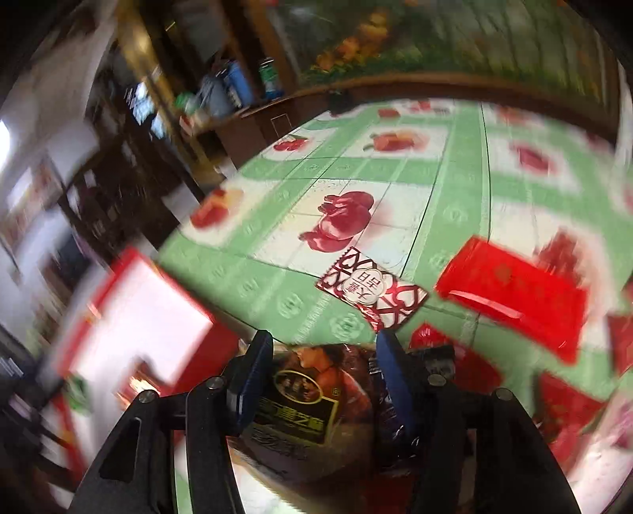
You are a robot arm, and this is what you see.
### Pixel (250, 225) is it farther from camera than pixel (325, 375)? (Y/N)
Y

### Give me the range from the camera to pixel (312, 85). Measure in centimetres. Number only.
106.4

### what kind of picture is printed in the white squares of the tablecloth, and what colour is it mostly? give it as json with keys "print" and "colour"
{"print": "fruit", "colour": "red"}

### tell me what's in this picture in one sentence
a black gripper is over a table with a patterned cloth, holding or hovering at a packaged item, with several shiny wrapped packets nearby and a cluttered room behind.

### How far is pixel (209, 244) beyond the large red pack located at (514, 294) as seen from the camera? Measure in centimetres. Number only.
16.2

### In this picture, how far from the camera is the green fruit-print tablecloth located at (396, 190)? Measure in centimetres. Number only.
23.8

